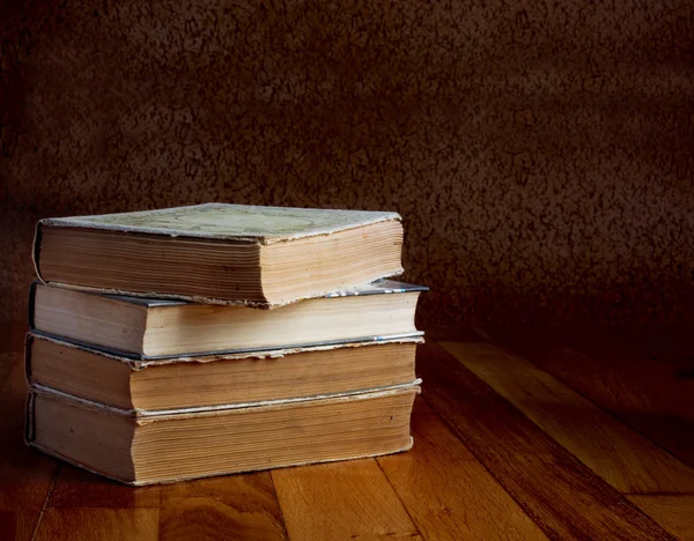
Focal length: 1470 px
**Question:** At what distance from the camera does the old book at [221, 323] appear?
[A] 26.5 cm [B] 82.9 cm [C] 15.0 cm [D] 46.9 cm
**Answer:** B

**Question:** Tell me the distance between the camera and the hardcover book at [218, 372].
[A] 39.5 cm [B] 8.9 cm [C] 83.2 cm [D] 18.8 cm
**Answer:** C

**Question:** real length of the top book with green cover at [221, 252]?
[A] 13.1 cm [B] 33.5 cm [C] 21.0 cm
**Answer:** C

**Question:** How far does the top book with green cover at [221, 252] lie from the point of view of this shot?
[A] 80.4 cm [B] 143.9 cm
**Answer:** A

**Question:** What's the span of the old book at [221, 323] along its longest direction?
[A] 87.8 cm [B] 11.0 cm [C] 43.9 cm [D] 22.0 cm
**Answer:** D

